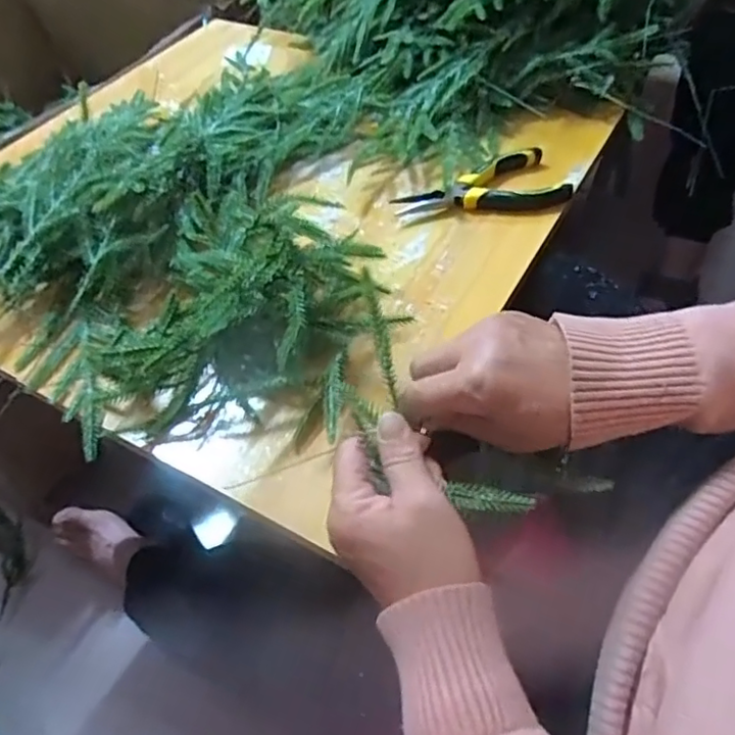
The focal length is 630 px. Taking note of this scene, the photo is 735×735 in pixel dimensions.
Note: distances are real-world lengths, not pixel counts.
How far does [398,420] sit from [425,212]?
0.297 m

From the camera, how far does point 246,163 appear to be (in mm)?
599

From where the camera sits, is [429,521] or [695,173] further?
[695,173]

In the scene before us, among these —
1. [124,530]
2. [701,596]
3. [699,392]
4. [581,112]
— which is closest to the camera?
[701,596]

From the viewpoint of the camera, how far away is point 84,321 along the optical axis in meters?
0.511

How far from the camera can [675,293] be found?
110.4 centimetres

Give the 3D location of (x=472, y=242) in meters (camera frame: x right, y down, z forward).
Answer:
(0.092, -0.110, 0.554)

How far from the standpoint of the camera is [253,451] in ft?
1.386

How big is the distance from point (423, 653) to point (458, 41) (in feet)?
1.991

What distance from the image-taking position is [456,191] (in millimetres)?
574

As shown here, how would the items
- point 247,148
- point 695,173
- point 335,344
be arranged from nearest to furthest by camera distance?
point 335,344
point 247,148
point 695,173

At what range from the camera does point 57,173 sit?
0.520 m

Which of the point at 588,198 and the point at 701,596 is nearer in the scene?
the point at 701,596

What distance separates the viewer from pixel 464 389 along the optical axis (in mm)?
316

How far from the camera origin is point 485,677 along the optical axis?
10.70 inches

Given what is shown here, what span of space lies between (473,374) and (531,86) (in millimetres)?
479

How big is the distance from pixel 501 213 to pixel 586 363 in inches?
11.75

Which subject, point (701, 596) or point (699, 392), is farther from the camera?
point (699, 392)

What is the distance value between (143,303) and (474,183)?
31.5 cm

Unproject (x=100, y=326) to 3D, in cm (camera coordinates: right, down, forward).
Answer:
(-21.3, -3.3, 50.1)

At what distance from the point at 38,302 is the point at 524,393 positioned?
0.429m

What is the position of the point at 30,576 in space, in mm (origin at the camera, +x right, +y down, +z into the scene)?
(-494, 306, 920)

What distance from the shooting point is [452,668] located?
10.64 inches
